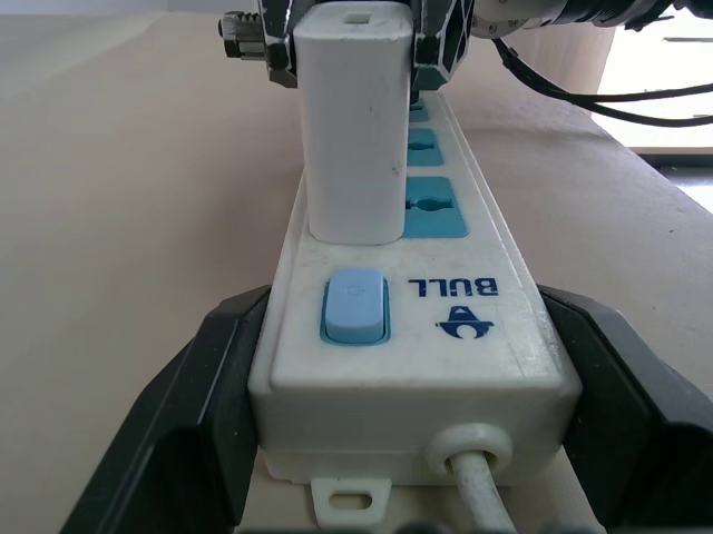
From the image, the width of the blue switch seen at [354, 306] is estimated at 1.2 centimeters.
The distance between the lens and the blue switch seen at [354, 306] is 8.3 centimeters.
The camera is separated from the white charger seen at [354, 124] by 8.6 centimeters.
